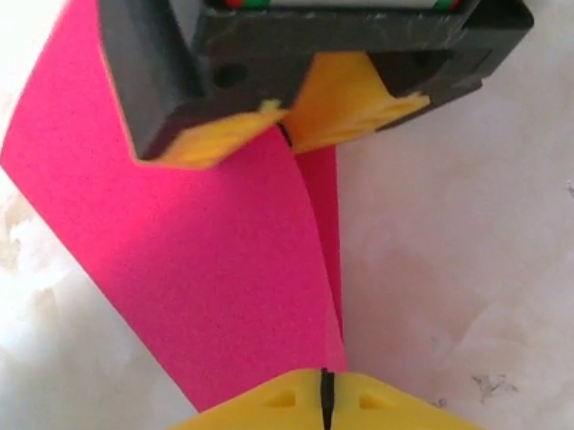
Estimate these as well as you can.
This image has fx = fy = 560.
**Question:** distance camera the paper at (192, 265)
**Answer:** 180 mm

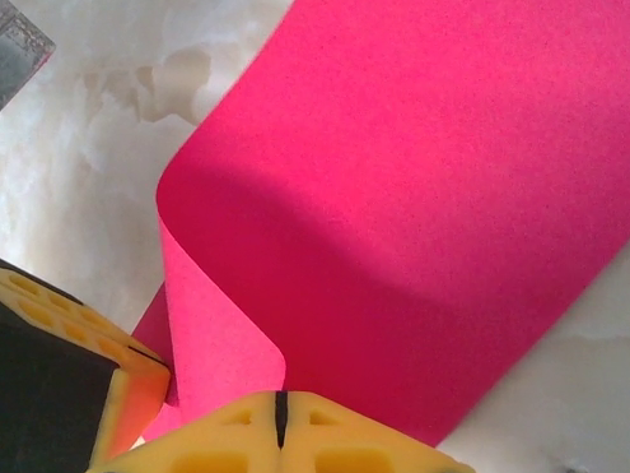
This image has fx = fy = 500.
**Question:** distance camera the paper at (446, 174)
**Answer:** 118 mm

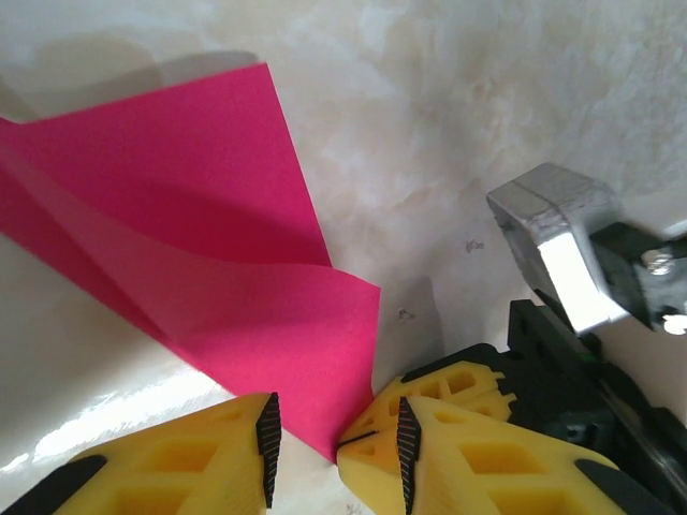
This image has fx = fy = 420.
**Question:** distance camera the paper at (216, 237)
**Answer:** 115 mm

